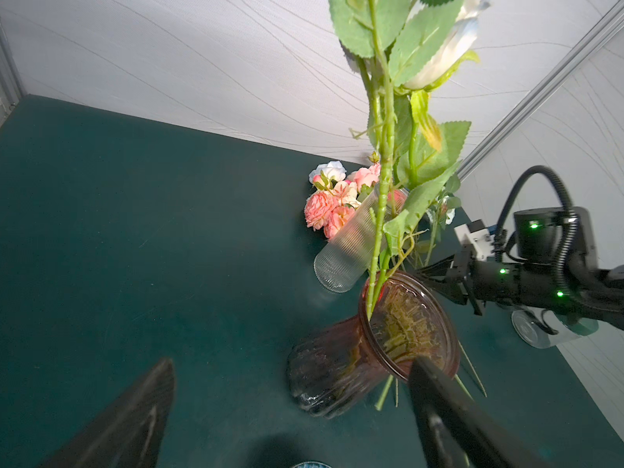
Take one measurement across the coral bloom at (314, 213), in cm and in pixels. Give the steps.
Real size: about 7.4 cm
Opposite edges: (307, 226), (328, 192)
Size in the image = sqrt((328 - 307)^2 + (226 - 192)^2) = 40 px
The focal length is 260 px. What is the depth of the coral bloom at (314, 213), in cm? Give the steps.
Distance = focal length * real size / size in the image = 260 * 7.4 / 40 = 48.1 cm
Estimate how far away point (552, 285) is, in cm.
32.9
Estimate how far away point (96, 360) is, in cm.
31.0
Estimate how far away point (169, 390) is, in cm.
9.4
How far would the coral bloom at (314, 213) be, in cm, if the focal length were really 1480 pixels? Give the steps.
Distance = focal length * real size / size in the image = 1480 * 7.4 / 40 = 273.8 cm
